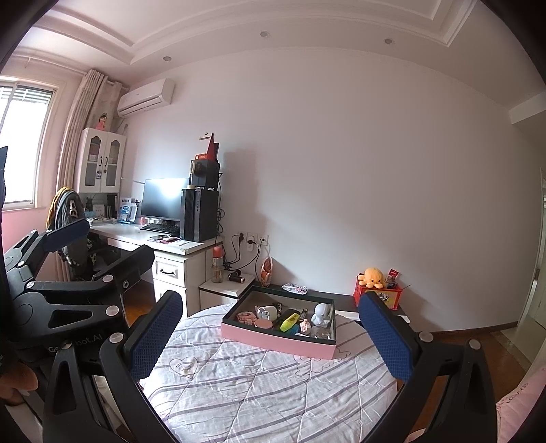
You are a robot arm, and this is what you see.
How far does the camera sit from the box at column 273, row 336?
0.45 m.
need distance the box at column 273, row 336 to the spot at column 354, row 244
1.23 m.
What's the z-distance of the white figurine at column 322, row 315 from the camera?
0.56 m.
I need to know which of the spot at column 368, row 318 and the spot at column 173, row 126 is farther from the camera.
The spot at column 173, row 126.
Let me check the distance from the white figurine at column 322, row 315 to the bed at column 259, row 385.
0.29 m.
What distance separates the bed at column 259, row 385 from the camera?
0.34 m.
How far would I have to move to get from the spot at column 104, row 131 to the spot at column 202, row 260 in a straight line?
2.10 m.
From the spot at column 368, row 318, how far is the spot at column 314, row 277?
1.54 m.
